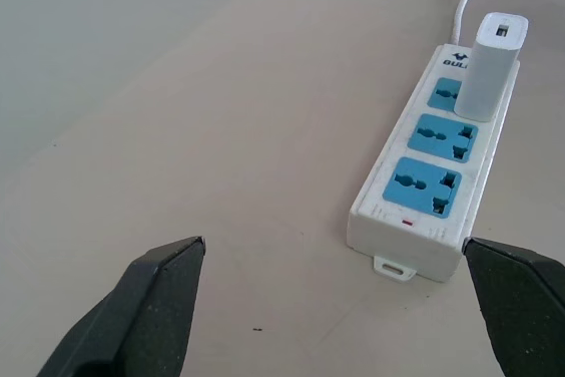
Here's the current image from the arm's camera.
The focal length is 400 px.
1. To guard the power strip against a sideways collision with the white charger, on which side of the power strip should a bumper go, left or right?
right
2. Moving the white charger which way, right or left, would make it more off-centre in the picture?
right
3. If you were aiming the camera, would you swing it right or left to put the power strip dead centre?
right
